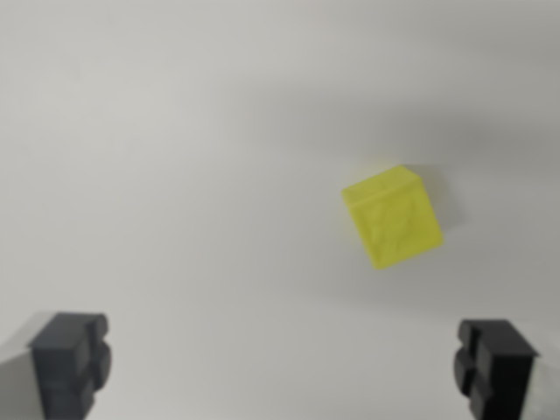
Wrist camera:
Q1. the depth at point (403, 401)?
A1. 41.8cm.

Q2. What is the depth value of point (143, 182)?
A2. 36.6cm.

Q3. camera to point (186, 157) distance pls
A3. 36.0cm.

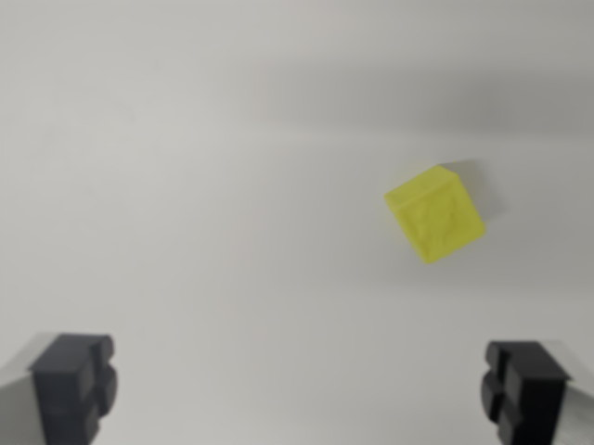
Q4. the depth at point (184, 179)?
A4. 41.3cm.

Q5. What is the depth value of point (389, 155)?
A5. 40.5cm.

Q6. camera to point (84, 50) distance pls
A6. 38.8cm.

